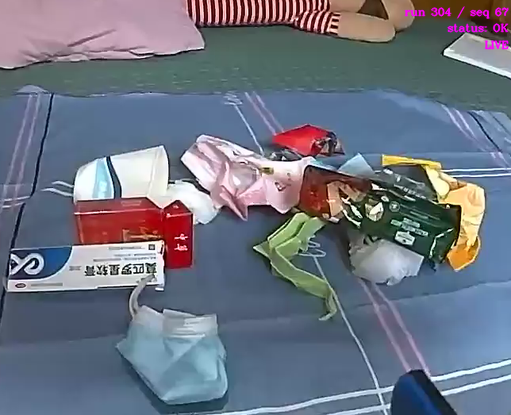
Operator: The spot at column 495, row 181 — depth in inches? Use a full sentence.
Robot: The spot at column 495, row 181 has a depth from the camera of 24.8 inches.
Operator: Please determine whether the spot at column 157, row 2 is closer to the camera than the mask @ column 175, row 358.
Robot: No
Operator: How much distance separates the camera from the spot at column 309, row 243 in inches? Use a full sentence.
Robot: Seen from the camera, the spot at column 309, row 243 lies at a depth of 19.1 inches.
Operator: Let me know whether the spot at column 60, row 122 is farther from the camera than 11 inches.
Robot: Yes
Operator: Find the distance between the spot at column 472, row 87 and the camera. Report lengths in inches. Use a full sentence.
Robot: Seen from the camera, the spot at column 472, row 87 lies at a depth of 39.7 inches.
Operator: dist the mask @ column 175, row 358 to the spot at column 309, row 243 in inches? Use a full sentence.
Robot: A straight line from the mask @ column 175, row 358 to the spot at column 309, row 243 would be 8.6 inches long.
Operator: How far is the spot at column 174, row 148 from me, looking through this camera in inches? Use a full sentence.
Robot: Seen from the camera, the spot at column 174, row 148 lies at a depth of 24.4 inches.
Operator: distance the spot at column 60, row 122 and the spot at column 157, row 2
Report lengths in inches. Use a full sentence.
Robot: Taking depth into account, the spot at column 60, row 122 and the spot at column 157, row 2 are 19.2 inches apart.
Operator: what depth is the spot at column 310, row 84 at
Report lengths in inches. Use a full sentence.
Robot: The camera is separated from the spot at column 310, row 84 by 34.8 inches.
